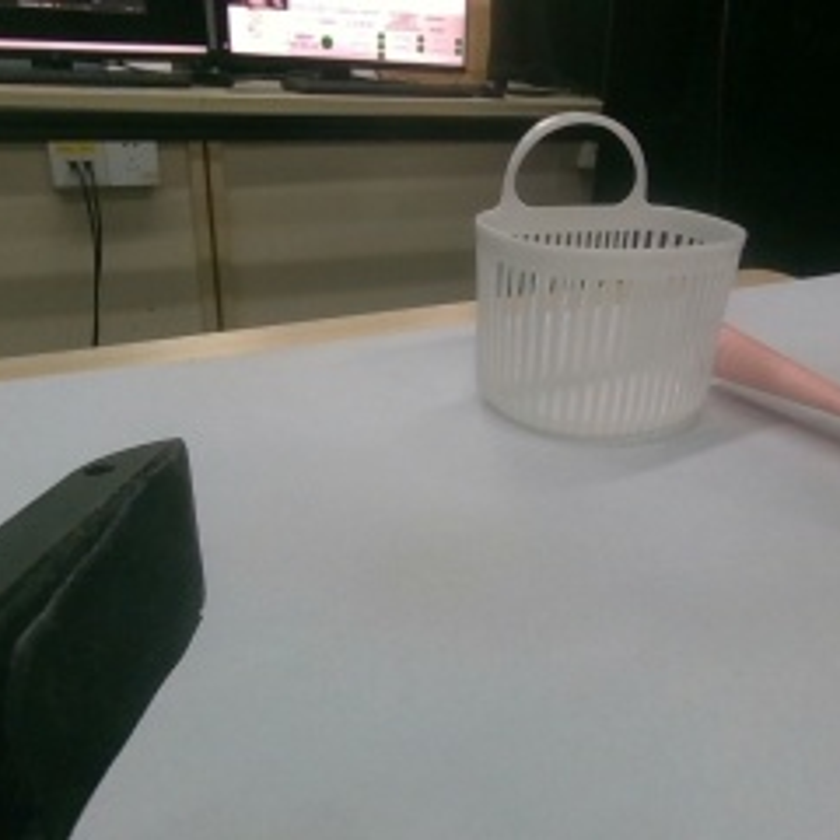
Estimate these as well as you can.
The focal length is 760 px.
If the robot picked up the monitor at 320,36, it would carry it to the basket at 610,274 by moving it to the right in the frame.
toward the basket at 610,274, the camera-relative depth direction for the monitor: closer
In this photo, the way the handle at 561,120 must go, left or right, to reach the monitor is left.
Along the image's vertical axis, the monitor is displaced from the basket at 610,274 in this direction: up.
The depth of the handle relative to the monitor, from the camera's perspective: closer.
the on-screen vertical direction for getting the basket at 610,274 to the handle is up
